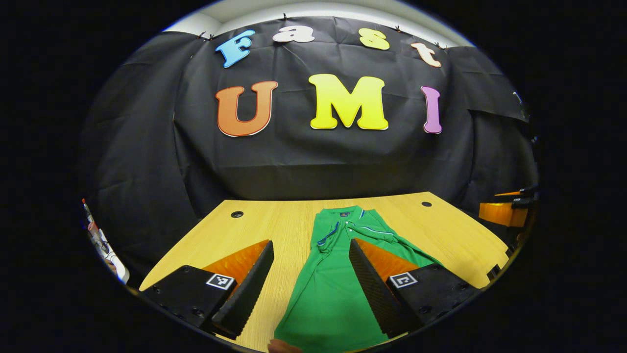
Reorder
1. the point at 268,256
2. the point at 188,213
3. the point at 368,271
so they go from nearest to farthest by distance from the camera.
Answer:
the point at 368,271
the point at 268,256
the point at 188,213

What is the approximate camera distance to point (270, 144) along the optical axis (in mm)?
625

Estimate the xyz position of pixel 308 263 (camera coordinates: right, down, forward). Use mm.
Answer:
(-9, 208, 300)

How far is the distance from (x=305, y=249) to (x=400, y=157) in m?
0.586

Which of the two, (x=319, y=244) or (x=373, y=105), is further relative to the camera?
(x=373, y=105)

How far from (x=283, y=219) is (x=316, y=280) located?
289 mm

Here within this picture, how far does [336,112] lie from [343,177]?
315 mm

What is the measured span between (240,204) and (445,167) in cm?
98.2

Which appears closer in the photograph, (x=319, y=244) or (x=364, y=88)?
(x=319, y=244)

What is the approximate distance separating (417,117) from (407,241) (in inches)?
23.52

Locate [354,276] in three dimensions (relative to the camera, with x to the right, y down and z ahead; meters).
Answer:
(0.087, 0.227, 0.258)

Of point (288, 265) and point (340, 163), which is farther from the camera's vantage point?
point (340, 163)

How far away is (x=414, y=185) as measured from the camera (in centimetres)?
64.9

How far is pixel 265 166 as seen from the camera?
641 millimetres

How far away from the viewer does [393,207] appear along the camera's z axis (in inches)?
21.98

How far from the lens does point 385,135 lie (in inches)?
24.00

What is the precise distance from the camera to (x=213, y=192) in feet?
2.190

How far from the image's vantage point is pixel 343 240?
0.380 meters

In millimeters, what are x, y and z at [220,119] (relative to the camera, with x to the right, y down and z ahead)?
(-421, -311, 578)

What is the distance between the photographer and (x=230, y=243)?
363 millimetres

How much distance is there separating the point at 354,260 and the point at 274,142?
1.964 feet

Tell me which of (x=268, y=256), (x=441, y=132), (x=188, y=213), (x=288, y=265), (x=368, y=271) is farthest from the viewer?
(x=188, y=213)

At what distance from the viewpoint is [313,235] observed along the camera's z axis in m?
0.410
